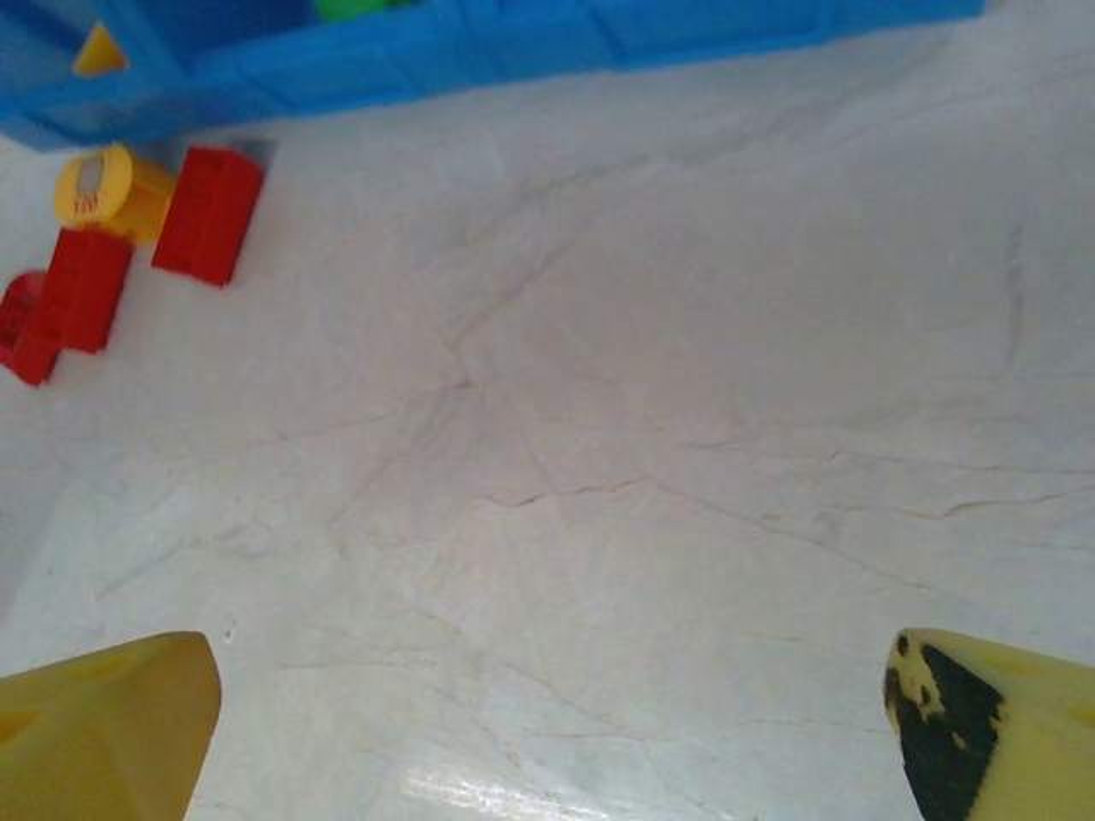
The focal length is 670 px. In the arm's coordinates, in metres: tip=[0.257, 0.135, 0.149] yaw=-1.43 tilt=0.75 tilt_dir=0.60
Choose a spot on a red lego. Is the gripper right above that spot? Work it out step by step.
Red lego: at (218, 187)
Going straight down, the gripper lands at: (714, 598)
Offset right in the image ≈ -0.215 m
Offset up in the image ≈ 0.187 m
Image right, in the arm's axes = (cos(yaw), sin(yaw)) = (cos(-1.43), sin(-1.43)) = (0.140, -0.990)
Image up, in the arm's axes = (-sin(yaw), cos(yaw)) = (0.990, 0.140)
Move = offset right × image right + offset up × image up = -0.215 × (0.140, -0.990) + 0.187 × (0.990, 0.140) = (0.155, 0.239) m
Goal = tip + move = (0.257, 0.135) + (0.155, 0.239) = (0.412, 0.374) m
Length of the move = √(0.155² + 0.239²) = 0.285 m
Lined up (within 0.02 m)? 0.285 ≥ 0.02, so no
